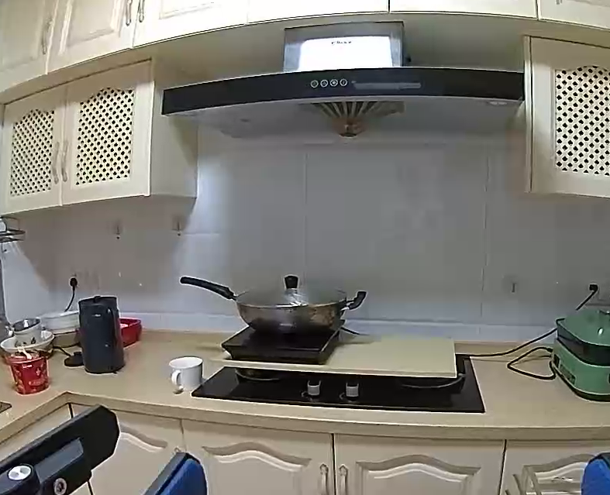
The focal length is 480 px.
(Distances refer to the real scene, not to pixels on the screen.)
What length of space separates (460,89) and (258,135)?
2.633ft

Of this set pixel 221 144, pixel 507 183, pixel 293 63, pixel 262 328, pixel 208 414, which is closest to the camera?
pixel 208 414

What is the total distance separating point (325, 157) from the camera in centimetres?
155.6

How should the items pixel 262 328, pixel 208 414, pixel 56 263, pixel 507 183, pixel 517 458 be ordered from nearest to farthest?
pixel 517 458 < pixel 208 414 < pixel 262 328 < pixel 507 183 < pixel 56 263

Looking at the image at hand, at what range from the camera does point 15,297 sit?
64.06 inches

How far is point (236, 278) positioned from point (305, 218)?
0.320 m

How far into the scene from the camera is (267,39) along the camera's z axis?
1.265 m

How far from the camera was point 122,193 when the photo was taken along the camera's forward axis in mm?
1405

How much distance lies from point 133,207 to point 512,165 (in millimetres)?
1349

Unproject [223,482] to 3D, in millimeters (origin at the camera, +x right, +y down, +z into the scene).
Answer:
(-228, 586, 1106)

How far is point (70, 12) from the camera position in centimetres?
131.2

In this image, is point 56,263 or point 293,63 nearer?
point 293,63

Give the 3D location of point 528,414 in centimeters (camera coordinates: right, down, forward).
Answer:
(51.0, 37.8, 96.7)

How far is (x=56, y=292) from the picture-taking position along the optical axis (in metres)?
1.881

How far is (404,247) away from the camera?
1.508 m

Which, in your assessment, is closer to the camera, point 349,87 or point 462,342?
point 349,87

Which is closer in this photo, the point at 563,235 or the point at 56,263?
the point at 563,235

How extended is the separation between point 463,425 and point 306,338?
0.477m

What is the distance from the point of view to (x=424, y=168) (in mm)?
1476

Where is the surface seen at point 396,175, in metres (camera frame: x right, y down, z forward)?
(0.285, -0.234, 1.501)

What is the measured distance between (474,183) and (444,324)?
1.526 ft

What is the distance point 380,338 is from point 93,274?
3.916ft

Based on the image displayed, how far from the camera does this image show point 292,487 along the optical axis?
1.058 meters
